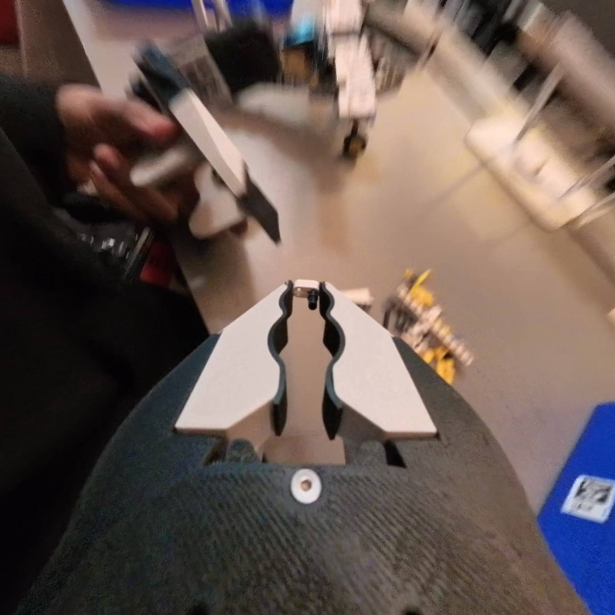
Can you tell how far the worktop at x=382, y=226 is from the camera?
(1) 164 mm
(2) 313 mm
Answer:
(2) 313 mm
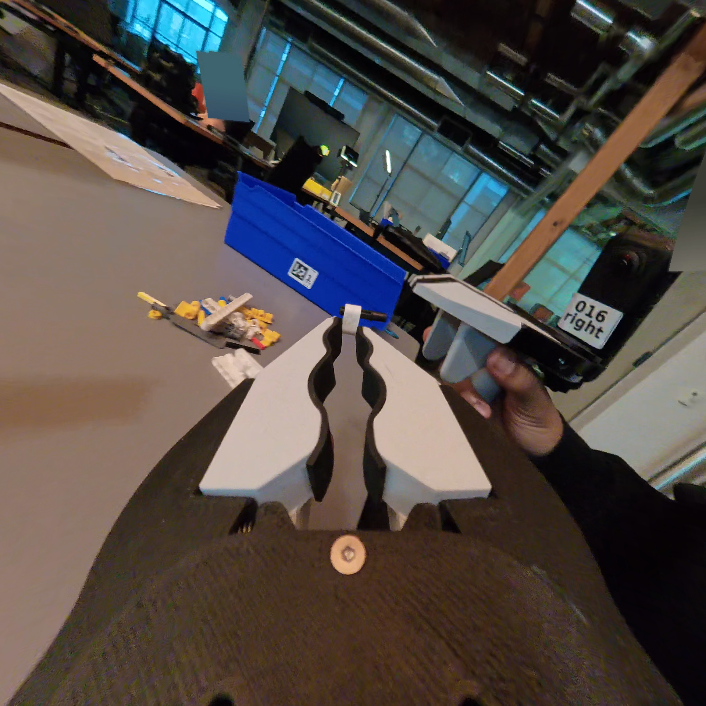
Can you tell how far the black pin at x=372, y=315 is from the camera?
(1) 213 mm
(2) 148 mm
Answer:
(2) 148 mm
